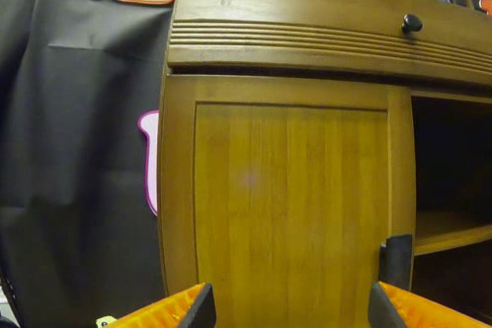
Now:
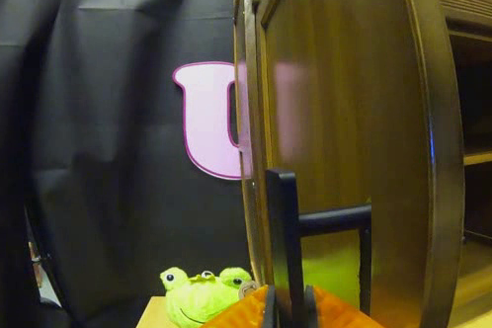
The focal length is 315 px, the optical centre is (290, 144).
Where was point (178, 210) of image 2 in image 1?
[135, 257]
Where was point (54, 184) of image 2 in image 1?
[12, 221]
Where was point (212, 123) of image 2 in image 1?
hidden
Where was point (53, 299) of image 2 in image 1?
[12, 320]
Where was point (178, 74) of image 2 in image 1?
[143, 121]
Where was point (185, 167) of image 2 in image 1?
[145, 215]
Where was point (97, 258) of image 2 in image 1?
[53, 293]
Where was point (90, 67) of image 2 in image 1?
[53, 109]
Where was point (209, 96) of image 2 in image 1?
hidden
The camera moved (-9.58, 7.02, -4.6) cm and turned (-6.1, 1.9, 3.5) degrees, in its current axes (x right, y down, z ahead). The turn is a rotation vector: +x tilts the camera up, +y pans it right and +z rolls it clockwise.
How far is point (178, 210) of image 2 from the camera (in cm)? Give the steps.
Same point in image 1: (135, 257)
Lens distortion: too large to triangulate
Depth ≈ 65.3 cm
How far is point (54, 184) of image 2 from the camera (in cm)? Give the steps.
Same point in image 1: (12, 221)
Lens distortion: too large to triangulate
Depth ≈ 44.0 cm
